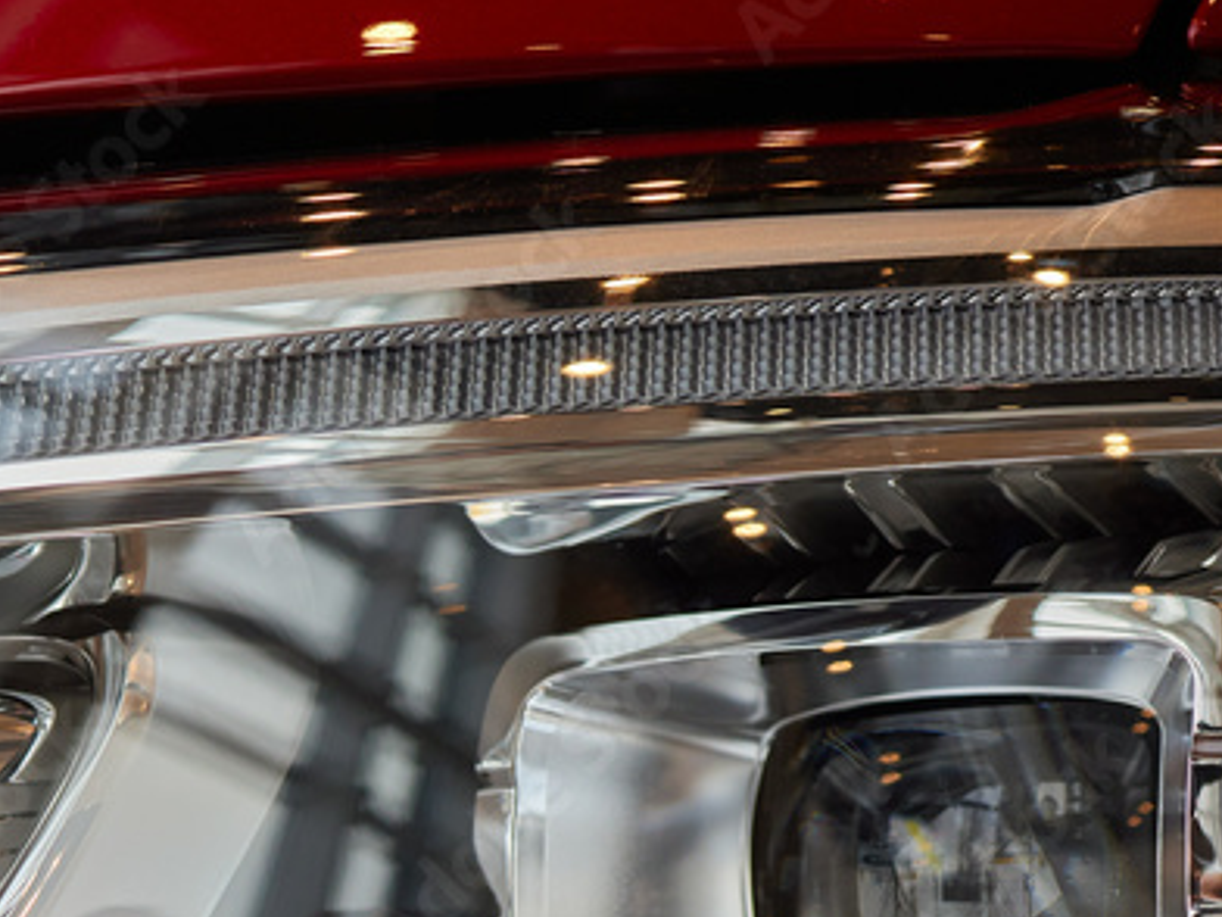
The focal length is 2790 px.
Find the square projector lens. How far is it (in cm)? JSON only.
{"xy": [961, 862], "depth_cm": 33.4}
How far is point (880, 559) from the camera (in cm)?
34.2
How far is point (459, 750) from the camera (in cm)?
34.1
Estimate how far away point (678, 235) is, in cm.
33.9
